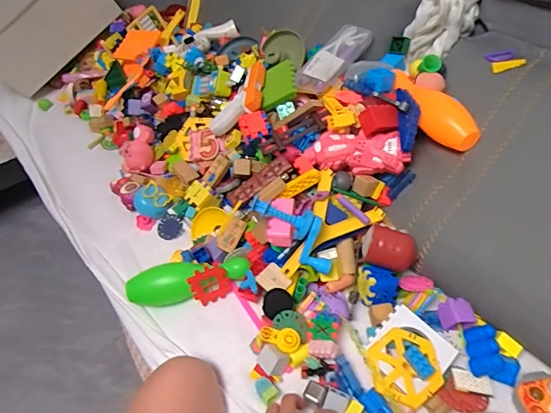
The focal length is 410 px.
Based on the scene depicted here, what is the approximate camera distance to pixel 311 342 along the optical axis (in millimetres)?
594

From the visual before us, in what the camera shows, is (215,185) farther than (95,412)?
No

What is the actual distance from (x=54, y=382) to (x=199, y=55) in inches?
34.63

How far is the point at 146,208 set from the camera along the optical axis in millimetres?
803

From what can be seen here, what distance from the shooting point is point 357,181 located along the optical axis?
2.282 feet

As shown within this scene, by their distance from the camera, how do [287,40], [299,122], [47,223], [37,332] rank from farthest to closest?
1. [47,223]
2. [37,332]
3. [287,40]
4. [299,122]

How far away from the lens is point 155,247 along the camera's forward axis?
0.78m

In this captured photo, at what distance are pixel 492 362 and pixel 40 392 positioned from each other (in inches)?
39.78

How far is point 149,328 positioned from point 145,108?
19.43 inches

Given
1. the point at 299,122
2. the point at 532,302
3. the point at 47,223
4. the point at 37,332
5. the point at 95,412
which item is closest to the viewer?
the point at 532,302

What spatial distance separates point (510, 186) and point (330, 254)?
0.928ft

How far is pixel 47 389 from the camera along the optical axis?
1018mm

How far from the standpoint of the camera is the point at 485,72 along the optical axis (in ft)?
2.23

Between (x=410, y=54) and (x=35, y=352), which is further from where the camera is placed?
(x=35, y=352)

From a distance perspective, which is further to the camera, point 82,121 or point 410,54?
point 82,121

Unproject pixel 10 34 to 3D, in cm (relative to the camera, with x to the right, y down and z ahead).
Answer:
(-67.2, -43.8, 99.5)

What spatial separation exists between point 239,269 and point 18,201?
110.1 centimetres

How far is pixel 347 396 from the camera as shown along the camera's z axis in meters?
0.55

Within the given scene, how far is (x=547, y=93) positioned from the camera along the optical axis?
2.019 feet

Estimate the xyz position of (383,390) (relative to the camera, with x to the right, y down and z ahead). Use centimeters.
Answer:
(14.3, 24.4, 56.2)

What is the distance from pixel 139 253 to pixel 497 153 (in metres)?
0.64

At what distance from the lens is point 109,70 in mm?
1094

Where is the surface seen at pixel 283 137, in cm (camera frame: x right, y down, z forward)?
(1.4, -12.5, 73.0)
